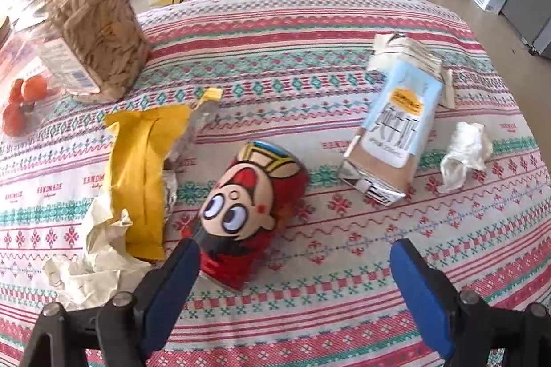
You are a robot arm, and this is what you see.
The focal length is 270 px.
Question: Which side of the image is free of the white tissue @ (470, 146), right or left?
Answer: Left.

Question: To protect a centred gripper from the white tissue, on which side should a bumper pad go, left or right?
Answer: Right.

